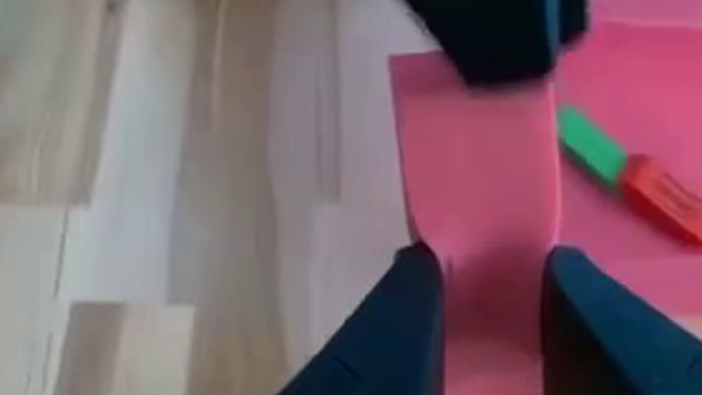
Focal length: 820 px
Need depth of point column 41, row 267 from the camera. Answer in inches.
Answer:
12.4 in
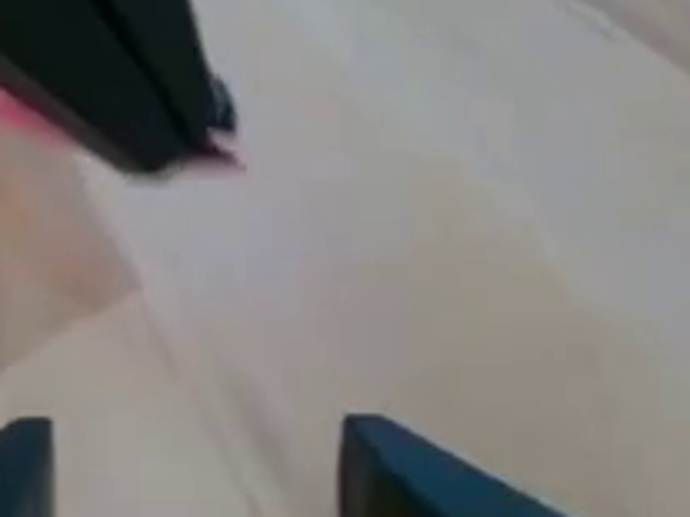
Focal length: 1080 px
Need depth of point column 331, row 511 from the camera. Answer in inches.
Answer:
5.4 in
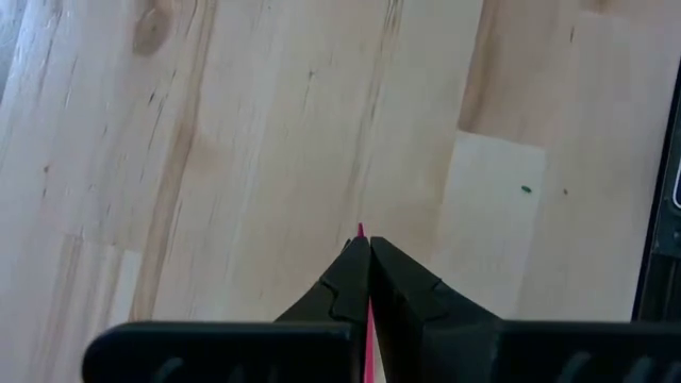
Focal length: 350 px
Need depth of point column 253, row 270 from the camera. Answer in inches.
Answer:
6.4 in
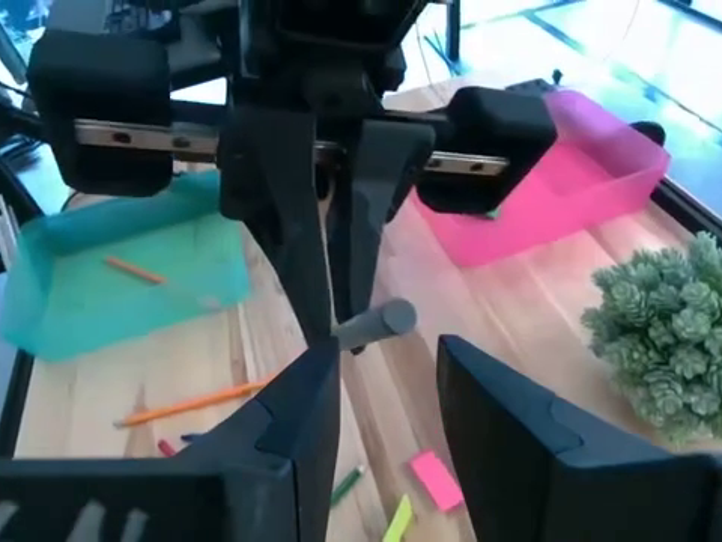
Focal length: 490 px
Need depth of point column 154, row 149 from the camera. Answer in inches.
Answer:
6.6 in
